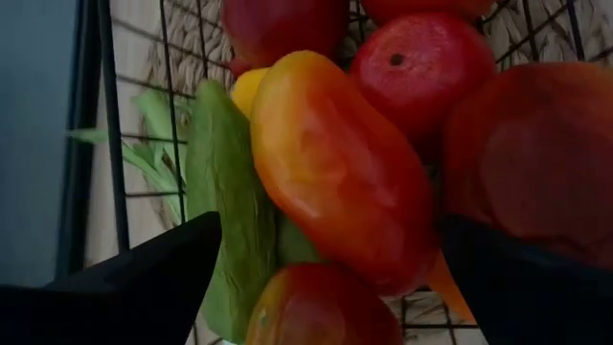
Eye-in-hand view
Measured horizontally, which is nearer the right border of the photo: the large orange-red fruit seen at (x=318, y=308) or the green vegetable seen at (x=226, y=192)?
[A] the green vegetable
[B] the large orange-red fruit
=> B
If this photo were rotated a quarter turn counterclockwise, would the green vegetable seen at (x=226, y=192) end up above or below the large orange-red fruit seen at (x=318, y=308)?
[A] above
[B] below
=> B
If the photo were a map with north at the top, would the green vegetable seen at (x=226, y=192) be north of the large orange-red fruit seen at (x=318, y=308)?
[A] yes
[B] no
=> A
